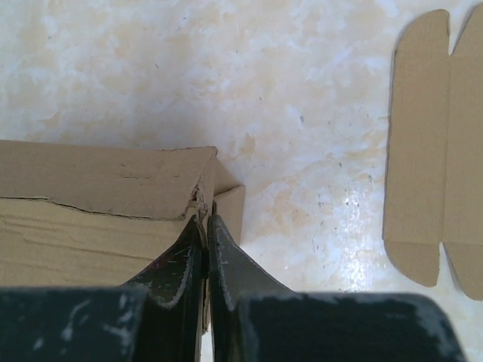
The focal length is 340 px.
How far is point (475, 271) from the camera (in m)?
0.296
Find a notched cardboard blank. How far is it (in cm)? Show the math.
Pixel: (467, 185)
Edges: (466, 24), (466, 294)
Span in pixels = 294 - 24 = 270 px
Real span ~ 24.4 cm
Distance from the camera = focal length * real span / span in pixels = 340 * 24.4 / 270 = 30.7 cm
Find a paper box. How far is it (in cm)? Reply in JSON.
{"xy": [11, 212], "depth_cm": 15.9}
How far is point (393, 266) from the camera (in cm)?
31.0
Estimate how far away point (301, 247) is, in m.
0.322
